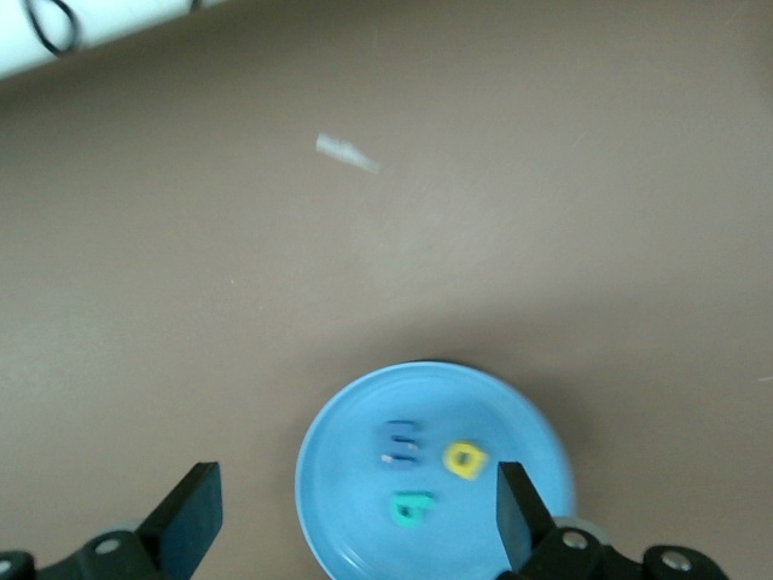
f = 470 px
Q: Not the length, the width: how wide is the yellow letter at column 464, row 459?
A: 30 mm
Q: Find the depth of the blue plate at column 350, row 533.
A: 360 mm
